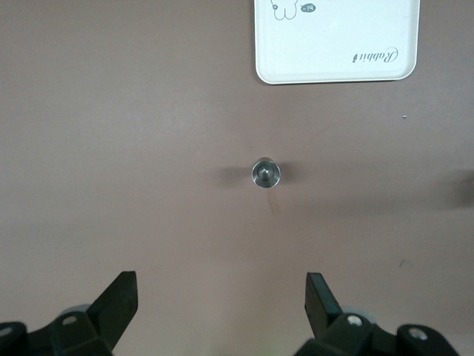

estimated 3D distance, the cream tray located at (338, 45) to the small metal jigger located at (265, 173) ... 28.7 cm
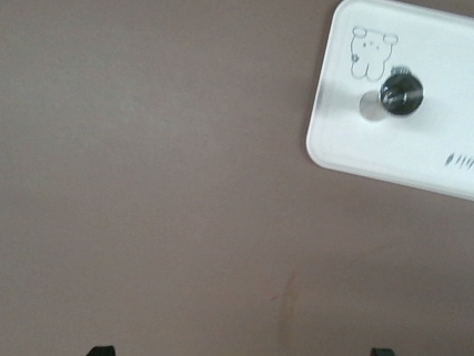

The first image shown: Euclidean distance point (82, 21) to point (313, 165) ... 54.9 cm
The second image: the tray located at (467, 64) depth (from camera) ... 55.4 cm
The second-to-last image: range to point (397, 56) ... 55.8 cm
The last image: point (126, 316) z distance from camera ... 60.5 cm
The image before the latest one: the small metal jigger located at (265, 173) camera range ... 58.4 cm
